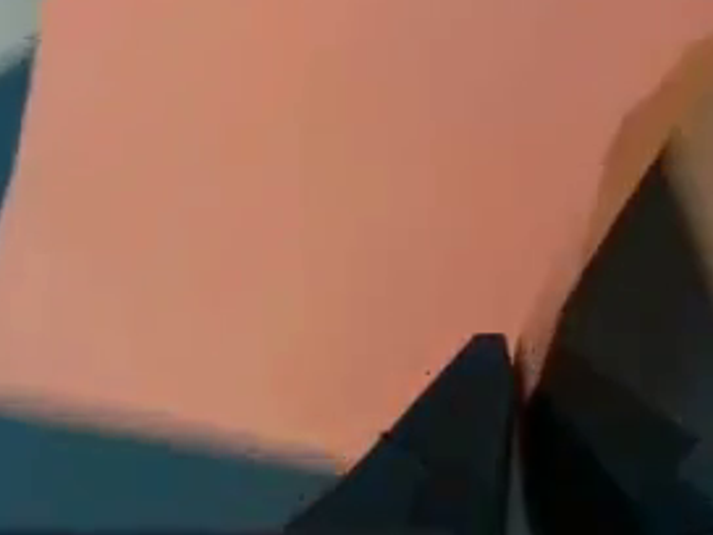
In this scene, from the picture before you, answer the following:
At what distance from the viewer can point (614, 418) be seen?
7.7 cm

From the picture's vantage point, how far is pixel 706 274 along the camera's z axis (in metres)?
0.189

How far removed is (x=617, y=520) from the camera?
0.065m

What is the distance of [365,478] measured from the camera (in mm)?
67

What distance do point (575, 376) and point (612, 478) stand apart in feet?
0.072

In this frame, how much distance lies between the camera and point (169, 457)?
0.826 ft

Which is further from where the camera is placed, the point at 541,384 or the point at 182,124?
the point at 182,124

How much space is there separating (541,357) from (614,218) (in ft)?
0.388

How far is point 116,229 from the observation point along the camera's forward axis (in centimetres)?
27.0

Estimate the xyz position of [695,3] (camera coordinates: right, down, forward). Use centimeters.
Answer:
(8.4, -6.5, 19.9)

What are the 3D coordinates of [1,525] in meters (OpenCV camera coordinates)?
(-0.109, 0.080, 0.279)

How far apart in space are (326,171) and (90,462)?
0.375 feet

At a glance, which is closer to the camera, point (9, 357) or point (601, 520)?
point (601, 520)

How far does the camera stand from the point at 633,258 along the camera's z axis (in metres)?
0.198

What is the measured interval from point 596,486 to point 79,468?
227mm

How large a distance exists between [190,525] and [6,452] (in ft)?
0.249

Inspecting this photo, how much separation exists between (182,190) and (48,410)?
82 mm

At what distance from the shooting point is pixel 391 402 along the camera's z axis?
219 millimetres

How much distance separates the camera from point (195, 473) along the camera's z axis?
9.72 inches

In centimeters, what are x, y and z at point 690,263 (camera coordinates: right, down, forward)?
(7.8, -0.1, 19.1)
